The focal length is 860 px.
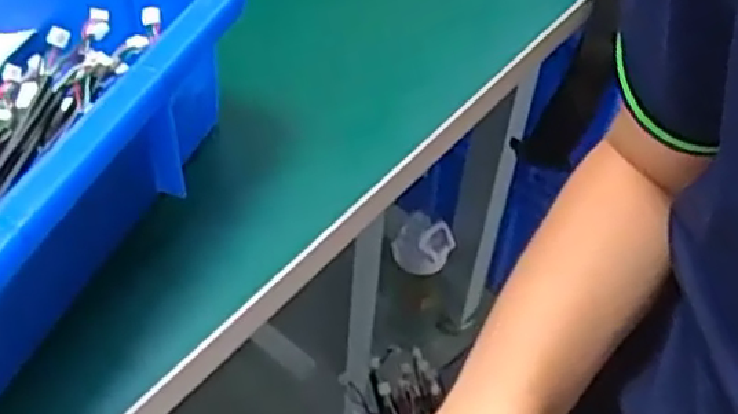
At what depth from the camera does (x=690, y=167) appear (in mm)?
398

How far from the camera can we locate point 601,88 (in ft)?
1.530

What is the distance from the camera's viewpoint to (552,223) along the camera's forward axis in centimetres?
41.8

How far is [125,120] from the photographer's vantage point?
0.909 feet

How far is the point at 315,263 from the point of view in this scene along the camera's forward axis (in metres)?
0.344

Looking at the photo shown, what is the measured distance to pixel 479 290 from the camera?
1.085 metres

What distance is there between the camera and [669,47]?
1.129 ft

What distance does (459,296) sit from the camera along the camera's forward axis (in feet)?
3.518
